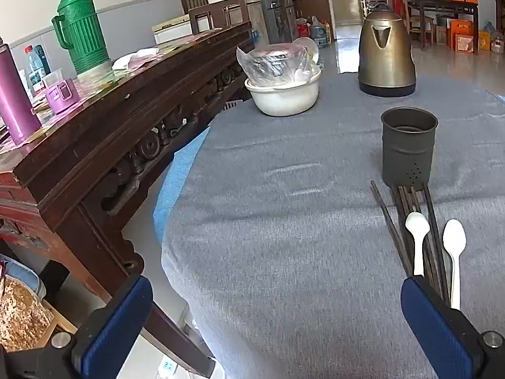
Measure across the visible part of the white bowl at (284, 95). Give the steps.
Physical span ~ 15.5 cm
Edges: (252, 98), (317, 93)
Apparent span = sqrt((317 - 252)**2 + (98 - 93)**2) = 65 px
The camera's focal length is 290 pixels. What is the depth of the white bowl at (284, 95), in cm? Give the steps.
Distance = focal length * physical span / apparent span = 290 * 15.5 / 65 = 69.2 cm
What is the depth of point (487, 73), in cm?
228.4
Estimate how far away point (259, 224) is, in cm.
40.4
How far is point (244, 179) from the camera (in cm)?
49.3
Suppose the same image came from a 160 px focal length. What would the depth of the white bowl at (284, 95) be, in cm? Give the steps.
Distance = focal length * physical span / apparent span = 160 * 15.5 / 65 = 38.2 cm
